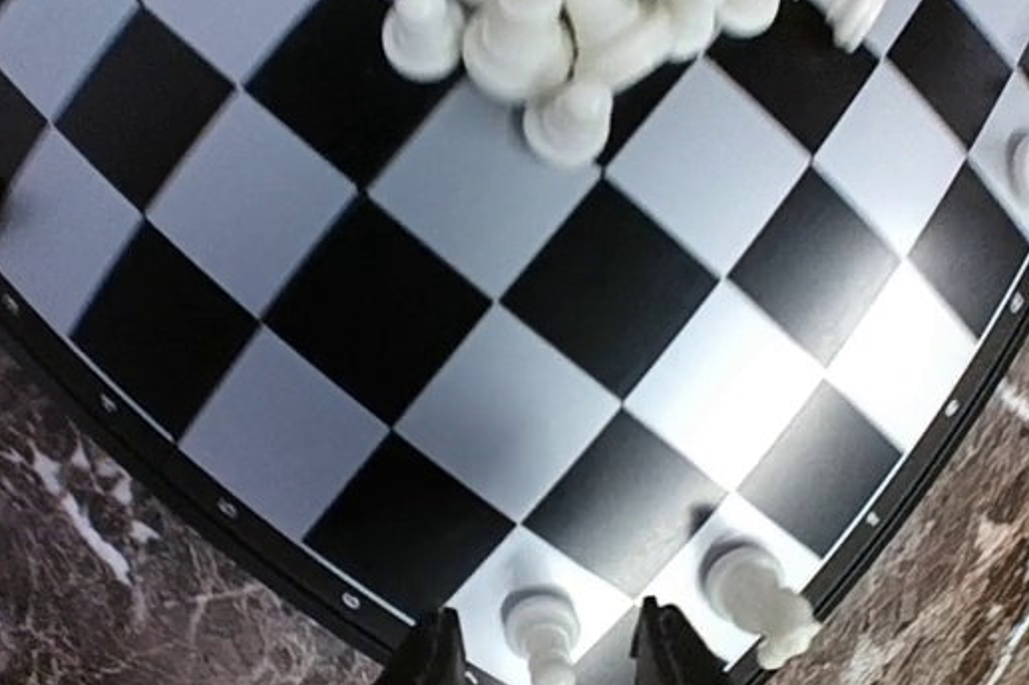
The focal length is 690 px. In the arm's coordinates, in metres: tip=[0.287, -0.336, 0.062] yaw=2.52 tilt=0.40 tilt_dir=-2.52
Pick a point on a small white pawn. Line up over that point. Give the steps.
Small white pawn: at (540, 626)
Spot straight below the gripper: (523, 538)
Gap right in the image ≈ 0.002 m
Gap up in the image ≈ -0.020 m
Image right, in the arm's axes = (cos(yaw), sin(yaw)) = (cos(2.52), sin(2.52)) = (-0.813, 0.582)
Image up, in the arm's axes = (-sin(yaw), cos(yaw)) = (-0.582, -0.813)
Move = gap right · image right + gap up · image up = 0.002 · (-0.813, 0.582) + (-0.020) · (-0.582, -0.813) = (0.010, 0.017) m
Target = tip + move = (0.287, -0.336) + (0.010, 0.017) = (0.297, -0.319) m
Length of the move = √(0.010² + 0.017²) = 0.01972 m
Lined up before the move (within 0.02 m)? 0.01972 < 0.02, so yes
